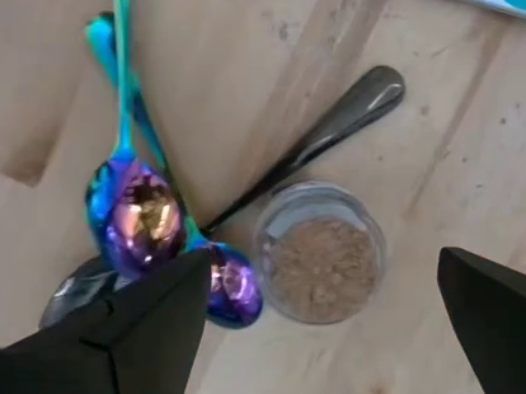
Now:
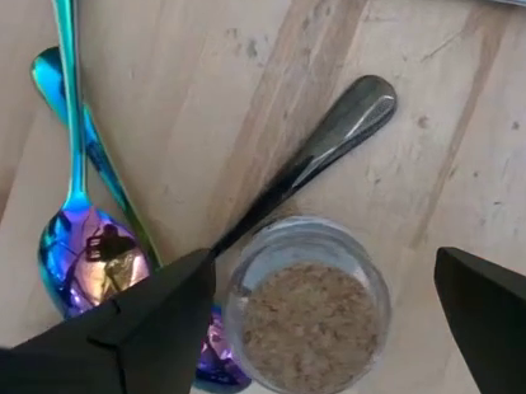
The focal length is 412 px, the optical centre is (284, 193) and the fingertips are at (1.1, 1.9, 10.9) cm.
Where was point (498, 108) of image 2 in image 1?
[490, 105]
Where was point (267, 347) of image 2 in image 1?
[289, 280]
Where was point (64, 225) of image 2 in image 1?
[108, 173]
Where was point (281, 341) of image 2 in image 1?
[300, 276]
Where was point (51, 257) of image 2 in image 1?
[95, 199]
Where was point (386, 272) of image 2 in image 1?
[385, 232]
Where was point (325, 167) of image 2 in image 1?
[338, 141]
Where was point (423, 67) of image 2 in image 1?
[430, 63]
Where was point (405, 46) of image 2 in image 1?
[417, 43]
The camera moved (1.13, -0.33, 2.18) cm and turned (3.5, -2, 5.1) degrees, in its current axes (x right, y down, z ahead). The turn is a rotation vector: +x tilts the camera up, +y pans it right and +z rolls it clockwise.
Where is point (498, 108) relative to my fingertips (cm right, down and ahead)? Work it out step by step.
Match in image 1: (490, 105)
Lens distortion: small
Corrected for the turn = (490, 105) rotated by (-3.5, 2, -5.1) degrees = (498, 111)
Parallax in y = 111 - 108 = 3 px, too small to triangulate
Depth ≈ 13.9 cm
Right of the camera = (x - centre x) · depth / focal length = (498 - 284) · 13.9 / 412 = 7.2 cm
Down from the camera = (y - centre y) · depth / focal length = (108 - 193) · 13.9 / 412 = -2.9 cm
Offset = (right, down, depth) - fingertips = (7.2, -2.9, 13.9) - (1.1, 1.9, 10.9) = (6.1, -4.8, 3.0) cm
Between the fingers? no
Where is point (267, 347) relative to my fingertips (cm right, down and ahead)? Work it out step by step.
Match in image 1: (289, 280)
Lens distortion: small
Corrected for the turn = (289, 280) rotated by (-3.5, 2, -5.1) degrees = (313, 305)
Parallax in x = 313 - 267 = 46 px
Pixels from centre = 313 - 284 = 29 px
Depth = (focal length · move right - pixels from centre · move ahead) / parallax = (412 · 1.13 - 29 · 2.18) / 46 = (465.56 - 63.22) / 46 = 402.34 / 46 = 8.7 cm
Right of the camera = (x - centre x) · depth / focal length = (267 - 284) · 8.7 / 412 = -0.4 cm
Down from the camera = (y - centre y) · depth / focal length = (347 - 193) · 8.7 / 412 = 3.3 cm
Offset = (right, down, depth) - fingertips = (-0.4, 3.3, 8.7) - (1.1, 1.9, 10.9) = (-1.5, 1.4, -2.2) cm
Between the fingers? maybe
